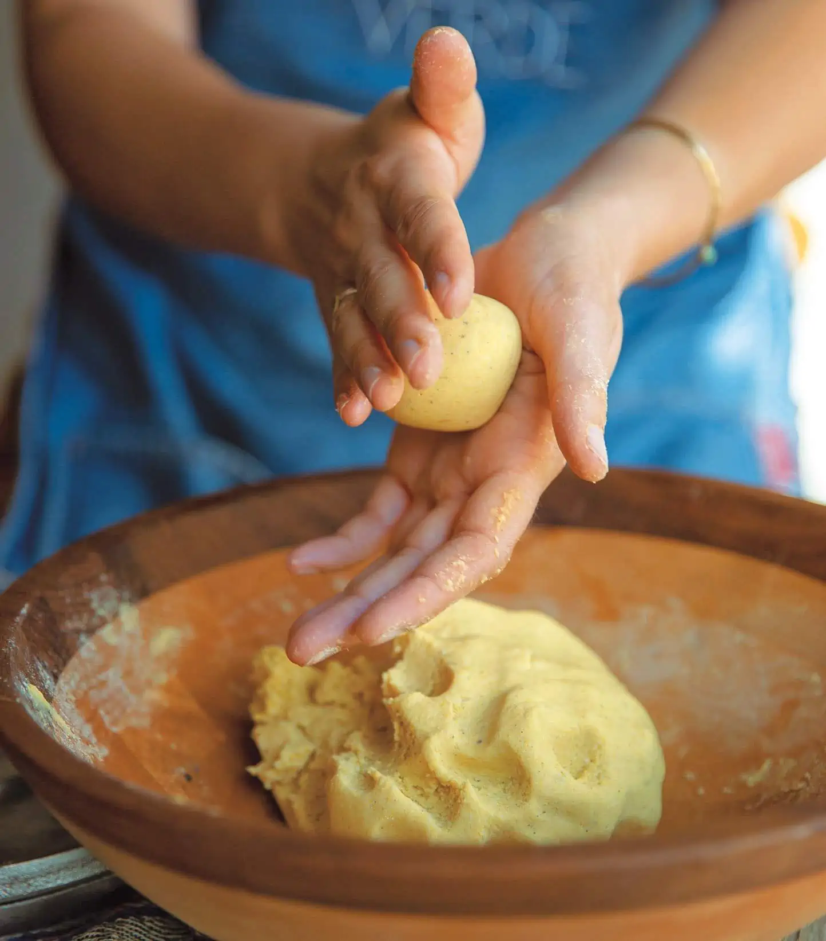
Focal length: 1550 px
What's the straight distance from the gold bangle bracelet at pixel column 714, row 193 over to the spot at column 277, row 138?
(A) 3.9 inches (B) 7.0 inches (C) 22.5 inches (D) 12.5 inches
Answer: (B)
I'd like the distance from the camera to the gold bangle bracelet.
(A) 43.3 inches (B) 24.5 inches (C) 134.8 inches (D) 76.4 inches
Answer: (B)
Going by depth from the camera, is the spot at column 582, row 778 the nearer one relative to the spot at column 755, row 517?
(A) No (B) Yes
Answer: (B)
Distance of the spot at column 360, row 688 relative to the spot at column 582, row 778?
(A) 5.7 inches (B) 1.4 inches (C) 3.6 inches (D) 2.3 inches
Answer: (C)
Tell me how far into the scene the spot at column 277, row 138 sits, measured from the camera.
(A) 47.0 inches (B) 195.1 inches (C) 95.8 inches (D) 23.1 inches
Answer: (D)
